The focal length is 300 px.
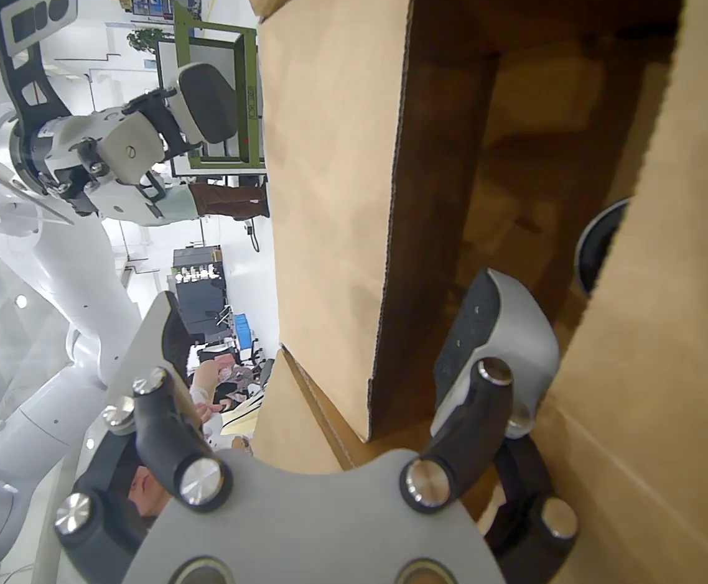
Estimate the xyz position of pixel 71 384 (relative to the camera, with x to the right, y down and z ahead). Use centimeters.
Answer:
(-39.2, 13.0, 36.8)

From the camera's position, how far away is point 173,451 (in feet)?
0.195

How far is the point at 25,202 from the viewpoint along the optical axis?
21.4 cm

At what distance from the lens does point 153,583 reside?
0.044m

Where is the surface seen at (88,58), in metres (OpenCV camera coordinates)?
(-4.567, -4.052, 4.257)

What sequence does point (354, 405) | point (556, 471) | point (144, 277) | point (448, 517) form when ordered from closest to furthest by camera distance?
1. point (448, 517)
2. point (556, 471)
3. point (354, 405)
4. point (144, 277)

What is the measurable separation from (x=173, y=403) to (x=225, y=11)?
15.494 ft

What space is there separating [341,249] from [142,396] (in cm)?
10.1

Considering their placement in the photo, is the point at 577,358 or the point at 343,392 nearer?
the point at 577,358

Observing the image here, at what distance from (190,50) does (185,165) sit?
2.081ft

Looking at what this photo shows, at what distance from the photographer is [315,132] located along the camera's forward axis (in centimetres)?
13.7

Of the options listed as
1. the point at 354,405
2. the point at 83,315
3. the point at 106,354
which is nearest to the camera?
the point at 354,405

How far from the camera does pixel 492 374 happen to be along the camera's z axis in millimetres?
75

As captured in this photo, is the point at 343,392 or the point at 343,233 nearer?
the point at 343,233

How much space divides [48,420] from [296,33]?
1.738 feet

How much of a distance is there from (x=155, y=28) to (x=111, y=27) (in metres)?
0.708

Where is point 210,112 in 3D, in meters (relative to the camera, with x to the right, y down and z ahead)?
(-0.115, -0.142, 0.219)

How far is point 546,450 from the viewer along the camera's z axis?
79mm

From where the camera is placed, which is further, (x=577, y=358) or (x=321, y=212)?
(x=321, y=212)

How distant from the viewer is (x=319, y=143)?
0.137 meters

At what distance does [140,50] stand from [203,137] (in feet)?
22.024

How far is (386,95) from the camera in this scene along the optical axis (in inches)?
3.85

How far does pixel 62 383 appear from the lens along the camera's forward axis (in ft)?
1.201
